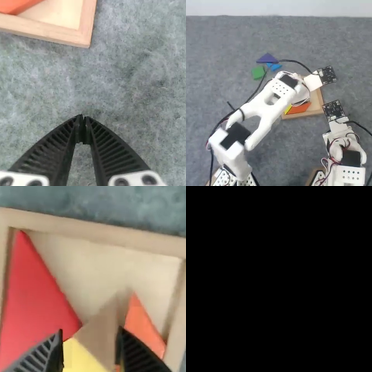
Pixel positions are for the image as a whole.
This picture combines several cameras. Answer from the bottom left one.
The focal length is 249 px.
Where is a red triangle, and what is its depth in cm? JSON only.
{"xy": [31, 307], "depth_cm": 15.1}
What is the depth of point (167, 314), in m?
0.142
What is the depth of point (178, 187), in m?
0.132
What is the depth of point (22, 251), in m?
0.147
